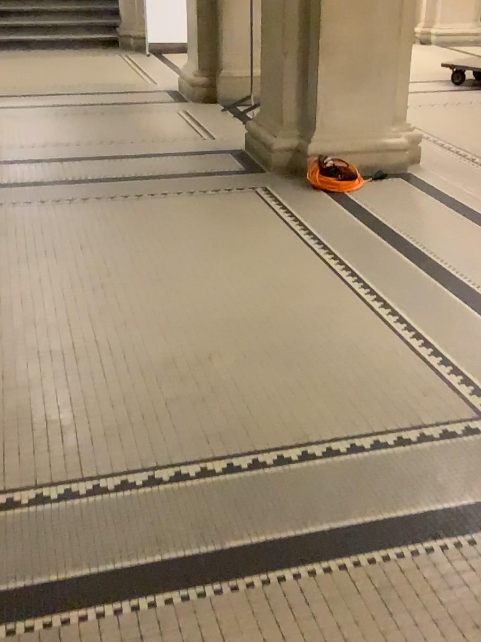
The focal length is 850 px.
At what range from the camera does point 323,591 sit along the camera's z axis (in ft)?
6.76

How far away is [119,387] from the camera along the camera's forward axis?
303cm

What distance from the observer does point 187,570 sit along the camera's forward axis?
6.98 ft

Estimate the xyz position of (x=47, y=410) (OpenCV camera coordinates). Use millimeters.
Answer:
(-645, 302, 2872)

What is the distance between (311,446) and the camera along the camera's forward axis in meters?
2.67

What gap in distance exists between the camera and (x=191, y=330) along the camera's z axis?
3.46 meters

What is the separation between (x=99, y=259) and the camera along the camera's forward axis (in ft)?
13.9

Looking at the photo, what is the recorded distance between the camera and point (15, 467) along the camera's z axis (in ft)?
8.43

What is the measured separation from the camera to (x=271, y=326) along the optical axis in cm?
349

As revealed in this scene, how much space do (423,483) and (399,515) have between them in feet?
0.63

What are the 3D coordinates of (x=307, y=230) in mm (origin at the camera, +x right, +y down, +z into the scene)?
(367, -491, 4643)

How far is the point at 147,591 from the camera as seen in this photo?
6.77 ft

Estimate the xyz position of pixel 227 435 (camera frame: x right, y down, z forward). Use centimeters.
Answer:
(-4, 37, 274)
